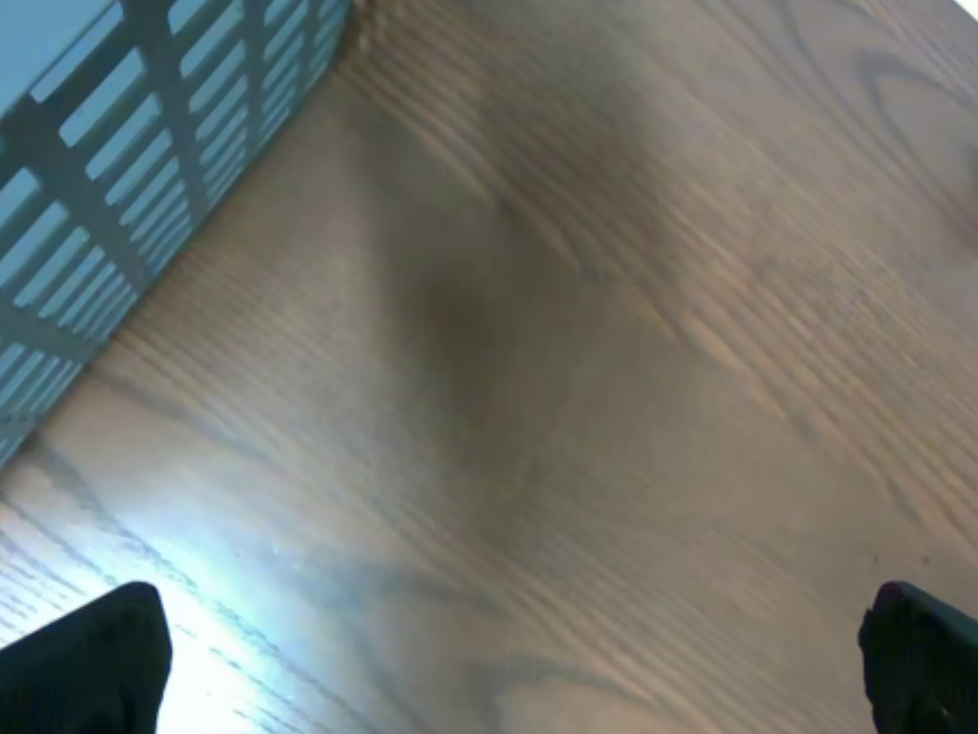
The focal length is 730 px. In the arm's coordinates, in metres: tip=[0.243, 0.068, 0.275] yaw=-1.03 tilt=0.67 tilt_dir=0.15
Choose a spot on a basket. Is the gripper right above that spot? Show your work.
Basket: at (34, 231)
Going straight down, the gripper lands at: (341, 517)
Error right in the picture ≈ -0.094 m
Error up in the picture ≈ 0.081 m
Picture right, in the arm's axes = (cos(yaw), sin(yaw)) = (cos(-1.03), sin(-1.03)) = (0.515, -0.857)
Picture up, in the arm's axes = (-sin(yaw), cos(yaw)) = (0.857, 0.515)
Move = error right × picture right + error up × picture up = -0.094 × (0.515, -0.857) + 0.081 × (0.857, 0.515) = (0.021, 0.122) m
New position = tip + move = (0.243, 0.068) + (0.021, 0.122) = (0.264, 0.190) m
Distance to move = √(0.021² + 0.122²) = 0.124 m
Lined up (within 0.02 m)? 0.124 ≥ 0.02, so no
